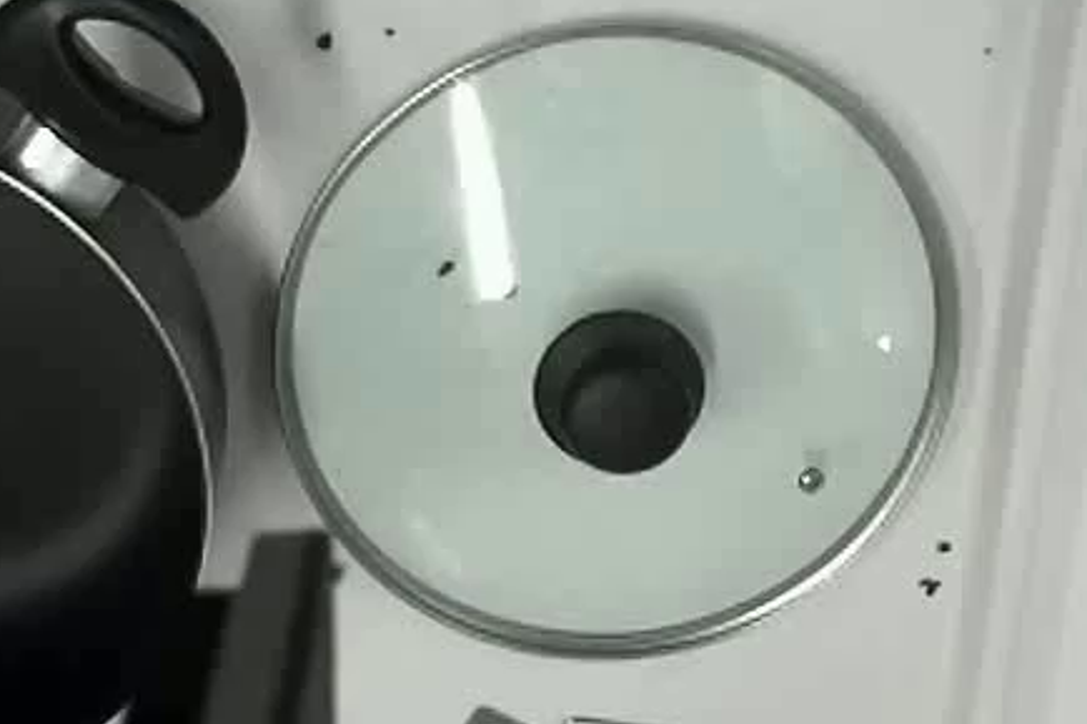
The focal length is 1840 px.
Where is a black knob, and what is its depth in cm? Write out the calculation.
Location: (619, 372)
Endpoints: (546, 353), (692, 425)
Apparent size = sqrt((692 - 546)**2 + (425 - 353)**2) = 163 px
Actual size ~ 5.9 cm
Distance from the camera = focal length * actual size / apparent size = 1840 * 5.9 / 163 = 66.6 cm
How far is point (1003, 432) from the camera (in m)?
0.688
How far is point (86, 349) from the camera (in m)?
0.681
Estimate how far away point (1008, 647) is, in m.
0.720
